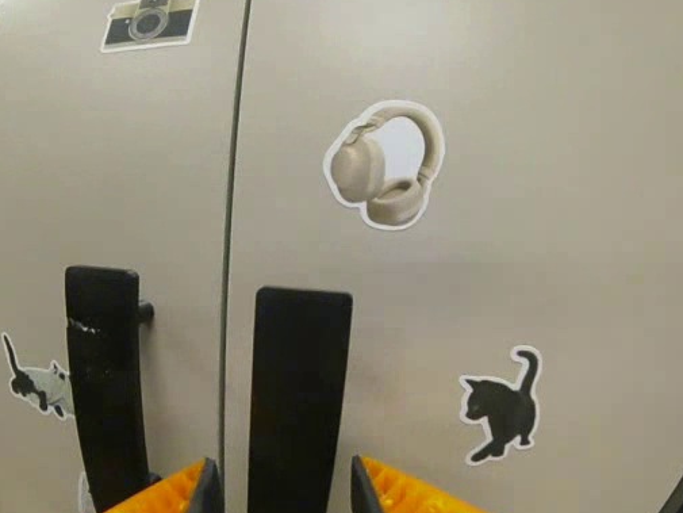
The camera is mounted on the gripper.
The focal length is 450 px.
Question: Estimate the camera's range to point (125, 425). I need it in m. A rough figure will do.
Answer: Looks like 0.13 metres.

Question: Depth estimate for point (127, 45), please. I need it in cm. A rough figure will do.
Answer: I'd say 17 centimetres.

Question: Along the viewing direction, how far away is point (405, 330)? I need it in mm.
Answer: Depth: 169 millimetres.

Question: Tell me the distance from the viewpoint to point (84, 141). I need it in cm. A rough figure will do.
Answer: I'd say 17 centimetres.

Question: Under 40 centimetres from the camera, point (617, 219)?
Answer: Yes.

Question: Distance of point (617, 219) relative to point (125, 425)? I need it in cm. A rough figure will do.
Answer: I'd say 22 centimetres.

